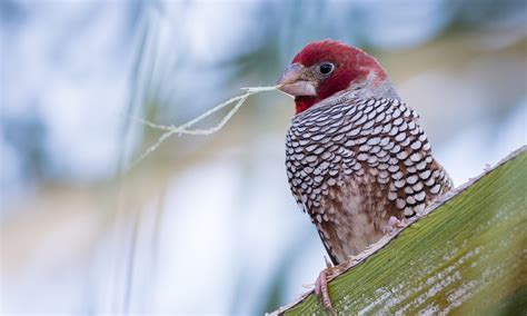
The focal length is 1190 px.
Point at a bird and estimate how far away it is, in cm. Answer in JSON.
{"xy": [355, 150], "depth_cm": 42.0}
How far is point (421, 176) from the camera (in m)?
0.413
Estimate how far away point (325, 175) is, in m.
0.422
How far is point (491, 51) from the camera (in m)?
0.276
